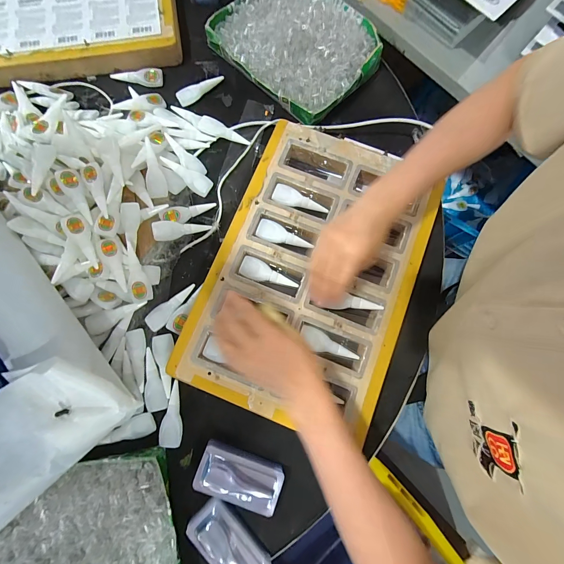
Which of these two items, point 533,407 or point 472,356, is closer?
point 533,407

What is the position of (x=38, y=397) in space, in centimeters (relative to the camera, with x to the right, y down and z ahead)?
(-26.6, 12.5, 30.3)

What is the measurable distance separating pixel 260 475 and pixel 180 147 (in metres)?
0.502

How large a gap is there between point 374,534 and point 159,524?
0.273 meters

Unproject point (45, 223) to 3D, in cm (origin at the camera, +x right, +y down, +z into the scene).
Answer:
(-34.4, -8.6, 40.0)

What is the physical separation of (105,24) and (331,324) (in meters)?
0.632

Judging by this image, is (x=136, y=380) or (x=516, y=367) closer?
(x=516, y=367)

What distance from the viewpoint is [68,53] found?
46.1 cm

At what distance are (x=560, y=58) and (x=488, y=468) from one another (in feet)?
1.165

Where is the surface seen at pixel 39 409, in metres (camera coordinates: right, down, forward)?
(-0.265, 0.139, 0.304)

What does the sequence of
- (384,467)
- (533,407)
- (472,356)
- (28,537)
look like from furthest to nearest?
(384,467) > (28,537) > (472,356) > (533,407)

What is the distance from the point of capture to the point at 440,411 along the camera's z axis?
303mm

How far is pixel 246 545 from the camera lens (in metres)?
0.365

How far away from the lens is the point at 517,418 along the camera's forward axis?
0.191 metres

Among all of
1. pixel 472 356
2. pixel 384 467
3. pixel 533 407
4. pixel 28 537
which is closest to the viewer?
pixel 533 407

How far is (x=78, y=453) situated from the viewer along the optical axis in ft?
1.086

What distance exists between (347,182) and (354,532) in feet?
1.383

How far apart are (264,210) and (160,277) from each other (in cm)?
19.2

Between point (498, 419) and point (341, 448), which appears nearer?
point (498, 419)

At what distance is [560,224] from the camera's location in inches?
8.31

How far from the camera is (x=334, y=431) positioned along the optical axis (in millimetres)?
287

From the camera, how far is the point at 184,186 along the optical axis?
45.4 cm

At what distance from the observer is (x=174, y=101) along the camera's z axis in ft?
1.582
